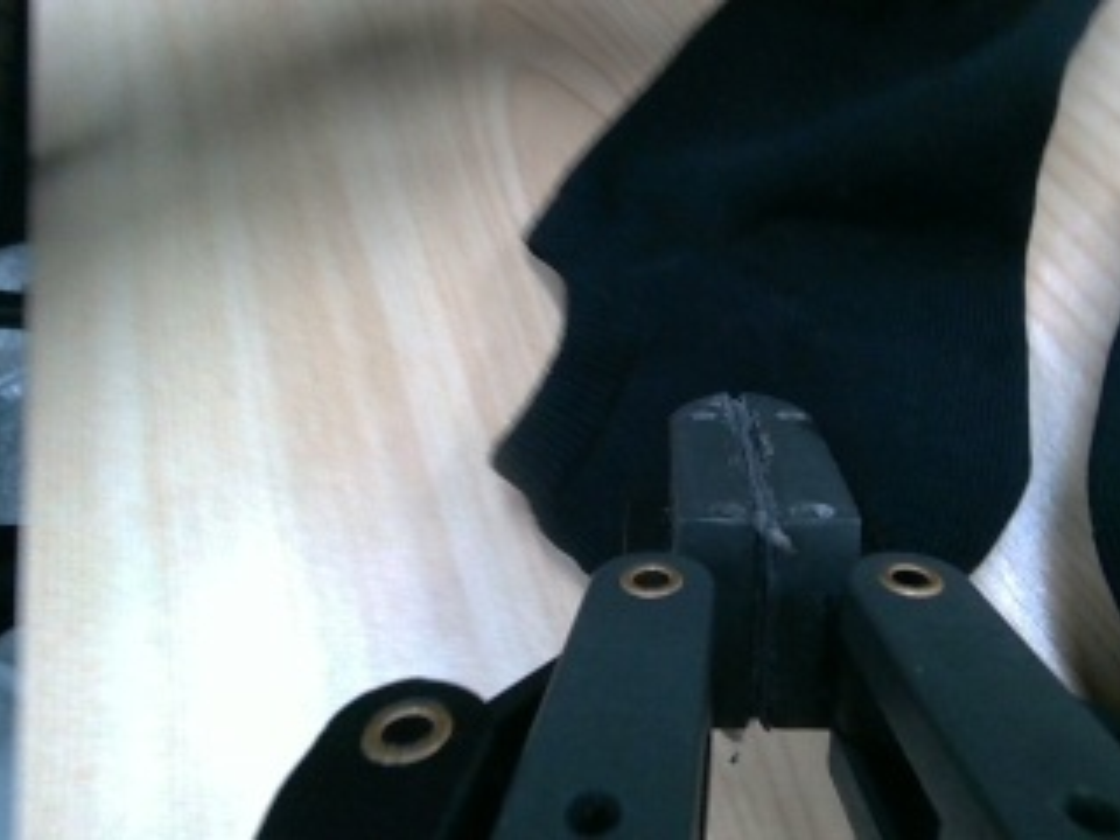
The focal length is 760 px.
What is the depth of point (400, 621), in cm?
12.1
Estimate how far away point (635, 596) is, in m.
0.068
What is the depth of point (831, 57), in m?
0.140
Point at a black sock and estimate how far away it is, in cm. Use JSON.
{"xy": [785, 225], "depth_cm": 12.3}
